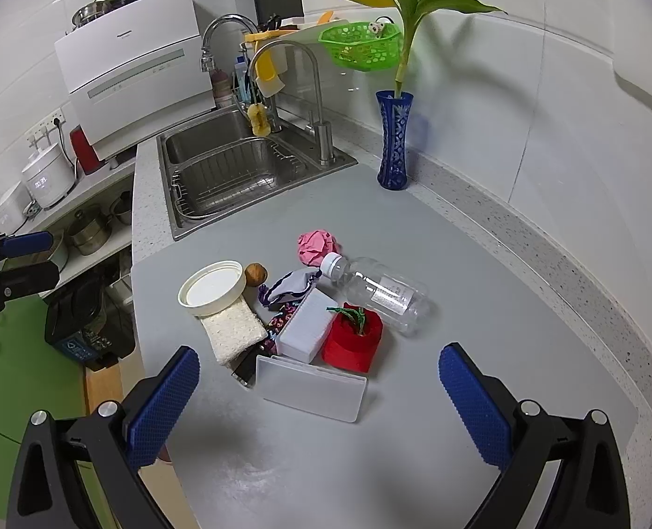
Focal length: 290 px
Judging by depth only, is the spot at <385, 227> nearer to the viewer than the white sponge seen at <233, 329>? No
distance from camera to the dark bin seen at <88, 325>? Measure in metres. 0.950
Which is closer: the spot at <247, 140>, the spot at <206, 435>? spot at <206, 435>
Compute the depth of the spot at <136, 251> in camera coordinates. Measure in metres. 0.461
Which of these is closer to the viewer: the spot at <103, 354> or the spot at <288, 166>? spot at <288, 166>
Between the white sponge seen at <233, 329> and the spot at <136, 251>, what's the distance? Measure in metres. 0.315
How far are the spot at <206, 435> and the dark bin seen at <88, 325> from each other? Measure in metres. 1.175
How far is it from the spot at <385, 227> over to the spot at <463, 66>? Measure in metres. 0.286
